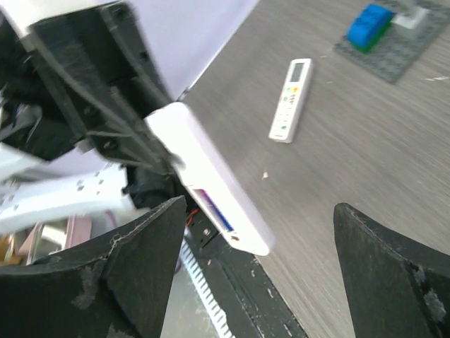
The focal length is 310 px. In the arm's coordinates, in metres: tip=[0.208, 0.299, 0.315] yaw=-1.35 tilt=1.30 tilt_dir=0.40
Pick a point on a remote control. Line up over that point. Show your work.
Remote control: pixel (294, 88)
Where the gripper would land: (390, 257)
Gap right in the picture ≈ -0.112 m
Gap up in the picture ≈ 0.279 m
Picture right, in the arm's axes = (cos(yaw), sin(yaw)) = (cos(-1.35), sin(-1.35)) = (0.219, -0.976)
Picture up, in the arm's axes = (-sin(yaw), cos(yaw)) = (0.976, 0.219)
Move = gap right × picture right + gap up × picture up = -0.112 × (0.219, -0.976) + 0.279 × (0.976, 0.219) = (0.248, 0.170) m
Target = tip + move = (0.208, 0.299) + (0.248, 0.170) = (0.456, 0.469) m
Length of the move = √(0.248² + 0.170²) = 0.301 m
Already lined up (within 0.02 m)? 0.301 ≥ 0.02, so no
